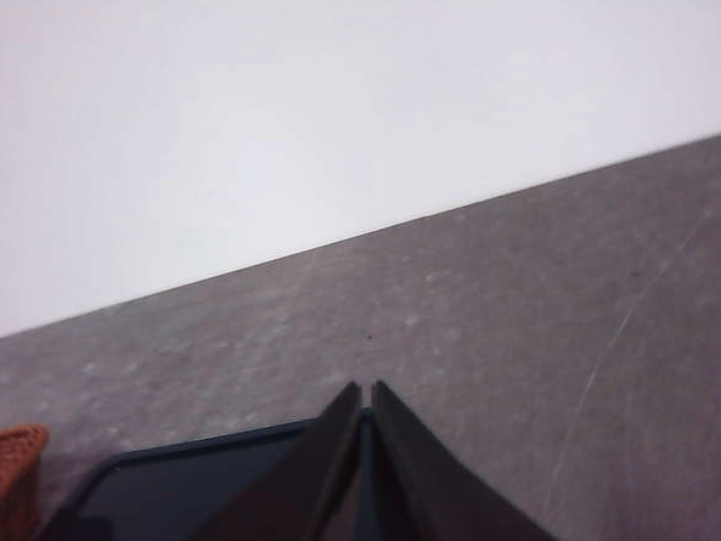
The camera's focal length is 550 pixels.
For this image, determine the depth of the black tray at pixel <197, 492>. [cm] No need to be exact. 37 cm.
From this vantage point, how far off is point <477, 350>, in cm? No need to be exact. 42 cm.
Please report the distance between the lens and point <516, 502>. [cm] No need to be exact. 29 cm.
